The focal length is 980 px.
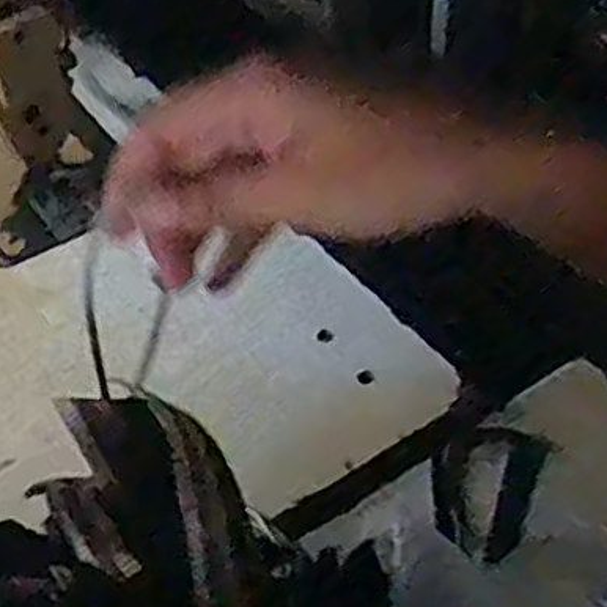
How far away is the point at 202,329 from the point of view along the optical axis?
861 millimetres

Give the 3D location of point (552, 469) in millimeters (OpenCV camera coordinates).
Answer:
(187, 125, 775)

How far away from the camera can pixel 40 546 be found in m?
0.36

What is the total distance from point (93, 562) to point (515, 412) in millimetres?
494

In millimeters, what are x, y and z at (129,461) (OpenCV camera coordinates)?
(-65, 58, 361)

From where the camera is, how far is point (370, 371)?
2.728 feet

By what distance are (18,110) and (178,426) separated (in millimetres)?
600

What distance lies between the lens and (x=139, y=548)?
1.193 feet

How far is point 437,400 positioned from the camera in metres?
0.81

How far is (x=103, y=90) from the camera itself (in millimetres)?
1118

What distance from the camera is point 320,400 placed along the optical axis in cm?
85.1

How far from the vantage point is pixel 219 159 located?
304 millimetres

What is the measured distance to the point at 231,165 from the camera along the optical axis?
0.30 meters

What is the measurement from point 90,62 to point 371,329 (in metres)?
0.52

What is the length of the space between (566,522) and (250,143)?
54.7cm

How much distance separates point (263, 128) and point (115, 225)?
0.196ft

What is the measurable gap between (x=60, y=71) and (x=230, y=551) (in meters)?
0.63

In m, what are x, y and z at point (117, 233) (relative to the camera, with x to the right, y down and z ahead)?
(-0.061, -0.023, 0.316)
